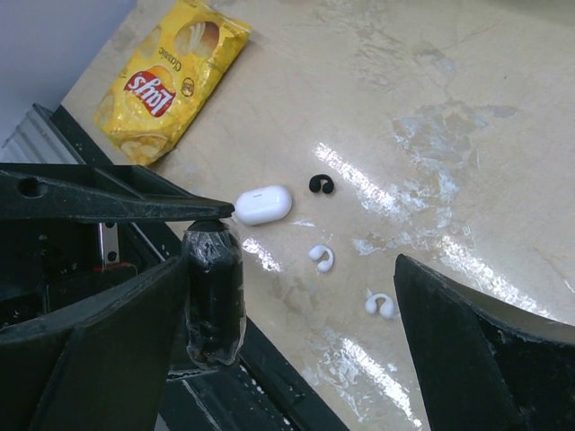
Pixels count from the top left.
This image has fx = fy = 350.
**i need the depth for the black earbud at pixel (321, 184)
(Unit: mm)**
It's about 386 mm away.

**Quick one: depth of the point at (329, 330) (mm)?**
About 355 mm.

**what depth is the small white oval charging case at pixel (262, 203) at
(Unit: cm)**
38.4 cm, roughly.

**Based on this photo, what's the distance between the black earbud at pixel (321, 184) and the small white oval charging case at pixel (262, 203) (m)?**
0.067 m or so.

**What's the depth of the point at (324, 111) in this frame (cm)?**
It's roughly 40.9 cm from the lens.

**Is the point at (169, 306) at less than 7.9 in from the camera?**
yep

